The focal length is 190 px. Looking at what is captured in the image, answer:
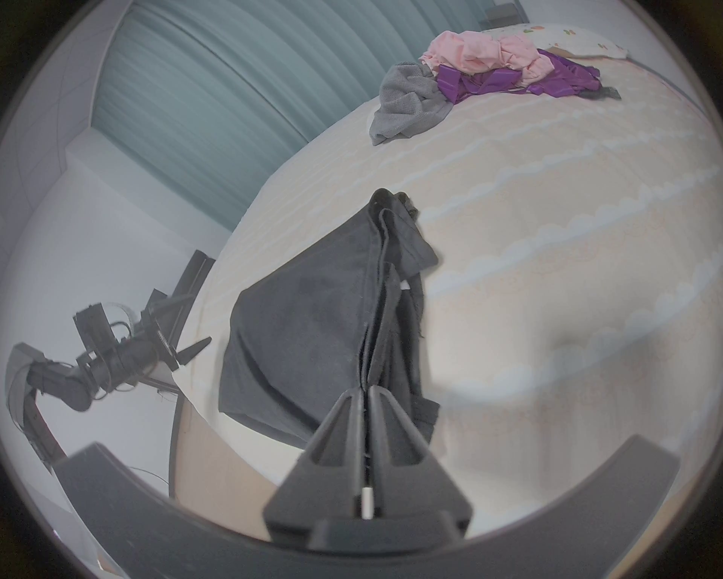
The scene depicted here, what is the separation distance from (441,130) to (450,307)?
0.927 feet

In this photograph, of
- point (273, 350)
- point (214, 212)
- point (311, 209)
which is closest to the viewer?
point (273, 350)

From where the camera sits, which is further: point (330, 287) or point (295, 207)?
point (295, 207)

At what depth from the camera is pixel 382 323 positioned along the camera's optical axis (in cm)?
12.0

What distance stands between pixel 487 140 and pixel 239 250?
27.69 inches

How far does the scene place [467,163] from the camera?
17.2 centimetres

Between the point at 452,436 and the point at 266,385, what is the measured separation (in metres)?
0.167

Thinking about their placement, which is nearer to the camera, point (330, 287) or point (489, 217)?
point (489, 217)

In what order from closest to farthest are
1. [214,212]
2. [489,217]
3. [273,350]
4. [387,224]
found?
[489,217] < [387,224] < [273,350] < [214,212]

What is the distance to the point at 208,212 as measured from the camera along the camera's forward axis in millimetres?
1891

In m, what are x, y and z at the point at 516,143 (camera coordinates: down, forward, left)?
(-0.157, 0.143, -0.166)

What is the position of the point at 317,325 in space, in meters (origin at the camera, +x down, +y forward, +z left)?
(0.031, 0.171, 0.039)

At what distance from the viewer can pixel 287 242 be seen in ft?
1.114

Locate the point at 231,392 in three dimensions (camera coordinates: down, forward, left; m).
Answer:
(0.129, 0.203, 0.165)

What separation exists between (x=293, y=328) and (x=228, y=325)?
26.1cm

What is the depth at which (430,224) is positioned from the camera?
0.165 metres

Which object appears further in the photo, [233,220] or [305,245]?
[233,220]

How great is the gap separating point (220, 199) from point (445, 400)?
2530 millimetres

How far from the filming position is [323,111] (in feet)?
3.546

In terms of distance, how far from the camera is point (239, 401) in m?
0.185

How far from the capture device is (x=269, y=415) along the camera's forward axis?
15.0cm

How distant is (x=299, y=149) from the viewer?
52.50 inches

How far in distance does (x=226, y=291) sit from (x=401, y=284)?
0.508 metres
